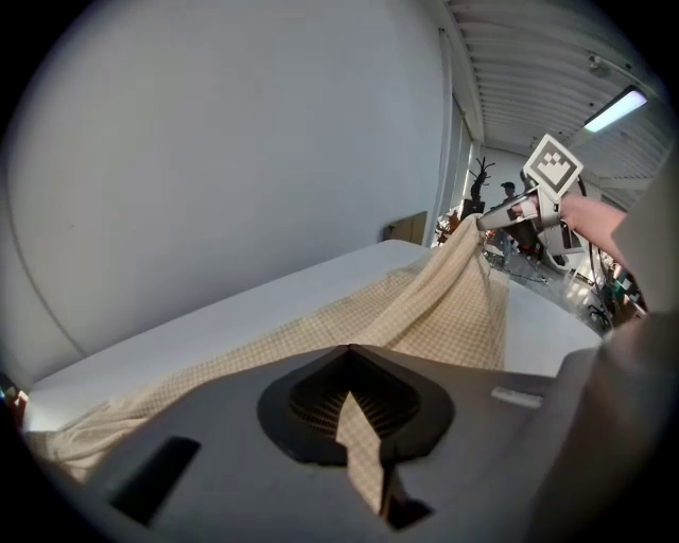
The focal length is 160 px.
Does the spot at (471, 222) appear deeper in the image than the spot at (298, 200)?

no

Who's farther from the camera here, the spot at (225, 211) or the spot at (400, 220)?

the spot at (400, 220)

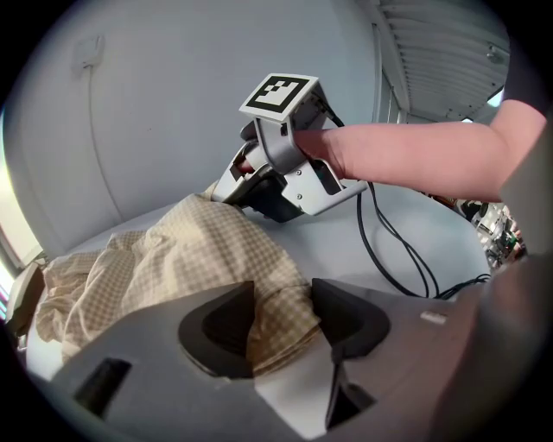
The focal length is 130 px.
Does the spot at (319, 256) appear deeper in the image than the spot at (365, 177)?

yes

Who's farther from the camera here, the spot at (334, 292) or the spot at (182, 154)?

the spot at (182, 154)

